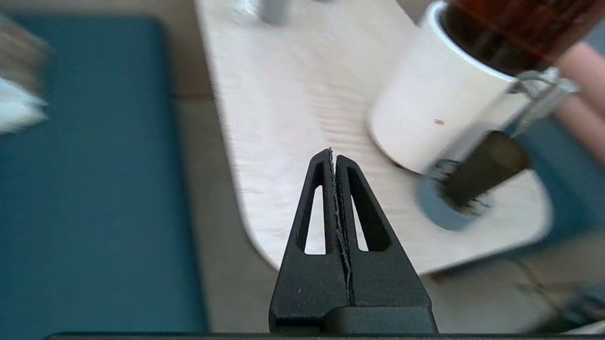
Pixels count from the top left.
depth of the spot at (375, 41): 0.86 m
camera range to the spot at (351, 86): 0.72 m
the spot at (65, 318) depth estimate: 0.59 m
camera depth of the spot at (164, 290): 0.66 m
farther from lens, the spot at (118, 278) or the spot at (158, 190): the spot at (158, 190)
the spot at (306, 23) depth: 0.84 m
